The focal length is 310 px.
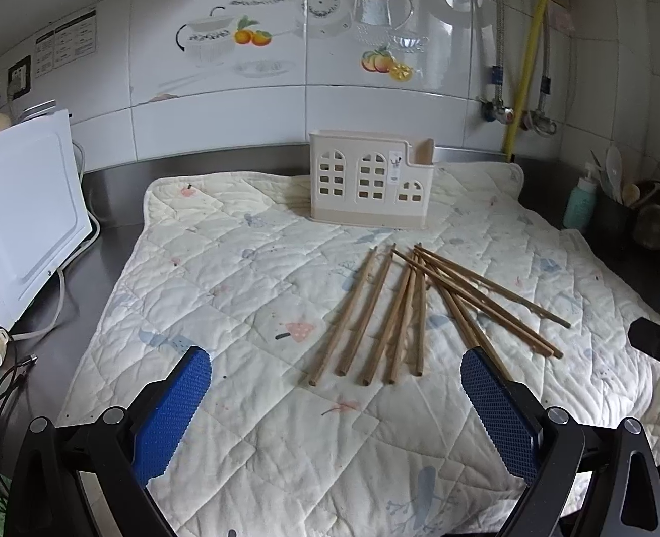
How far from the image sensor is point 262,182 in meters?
0.520

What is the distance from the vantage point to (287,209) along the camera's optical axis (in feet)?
1.778

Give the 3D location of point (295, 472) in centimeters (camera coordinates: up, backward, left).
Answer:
(-13.7, -17.5, 2.3)

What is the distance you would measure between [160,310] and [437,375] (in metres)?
0.290

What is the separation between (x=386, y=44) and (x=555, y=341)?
0.541 meters

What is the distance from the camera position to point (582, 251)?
42.9cm

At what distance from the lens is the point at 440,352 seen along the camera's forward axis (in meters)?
0.269

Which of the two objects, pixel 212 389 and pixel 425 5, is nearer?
pixel 212 389

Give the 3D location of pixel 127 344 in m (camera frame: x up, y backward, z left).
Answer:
(-0.077, -0.258, 0.203)

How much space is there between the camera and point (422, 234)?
472mm

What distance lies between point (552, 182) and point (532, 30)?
39.5 centimetres

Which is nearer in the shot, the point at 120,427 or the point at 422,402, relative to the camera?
the point at 120,427

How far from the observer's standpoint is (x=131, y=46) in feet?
1.195

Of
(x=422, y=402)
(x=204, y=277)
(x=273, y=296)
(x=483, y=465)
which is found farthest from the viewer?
(x=204, y=277)

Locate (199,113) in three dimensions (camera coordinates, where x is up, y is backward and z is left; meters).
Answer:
(0.274, -0.470, 0.235)

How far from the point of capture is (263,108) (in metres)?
0.488

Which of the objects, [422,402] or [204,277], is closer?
[422,402]

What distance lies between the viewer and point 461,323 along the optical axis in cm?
29.5

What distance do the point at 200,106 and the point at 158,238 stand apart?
0.243 m

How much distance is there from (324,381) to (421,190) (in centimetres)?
33.5

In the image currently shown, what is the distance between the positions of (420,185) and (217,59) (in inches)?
16.10

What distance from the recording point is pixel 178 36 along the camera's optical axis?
38.0 cm

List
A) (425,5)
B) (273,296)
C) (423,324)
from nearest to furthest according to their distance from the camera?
(423,324), (273,296), (425,5)
